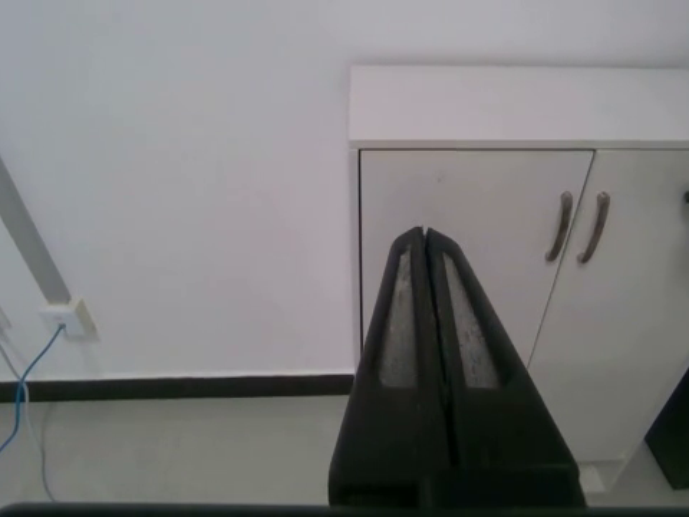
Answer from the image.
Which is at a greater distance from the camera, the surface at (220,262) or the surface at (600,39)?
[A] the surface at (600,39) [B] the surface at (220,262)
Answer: B
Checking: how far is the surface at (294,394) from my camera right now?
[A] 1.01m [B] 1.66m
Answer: A
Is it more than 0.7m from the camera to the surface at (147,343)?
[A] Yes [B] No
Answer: A
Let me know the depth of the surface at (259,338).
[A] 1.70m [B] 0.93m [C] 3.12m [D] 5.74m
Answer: B
